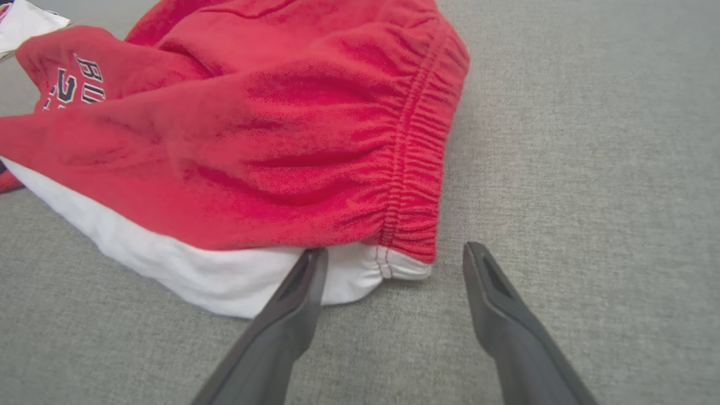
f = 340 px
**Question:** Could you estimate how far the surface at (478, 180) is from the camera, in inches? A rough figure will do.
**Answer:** 5 inches

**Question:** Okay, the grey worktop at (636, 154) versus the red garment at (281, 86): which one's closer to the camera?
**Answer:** the red garment

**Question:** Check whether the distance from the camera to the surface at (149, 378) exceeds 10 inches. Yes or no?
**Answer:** no

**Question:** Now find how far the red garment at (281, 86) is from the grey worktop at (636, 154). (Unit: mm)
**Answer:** 130 millimetres

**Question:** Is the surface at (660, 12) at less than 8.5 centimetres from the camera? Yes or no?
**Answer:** no

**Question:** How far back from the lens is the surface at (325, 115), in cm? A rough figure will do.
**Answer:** 9 centimetres

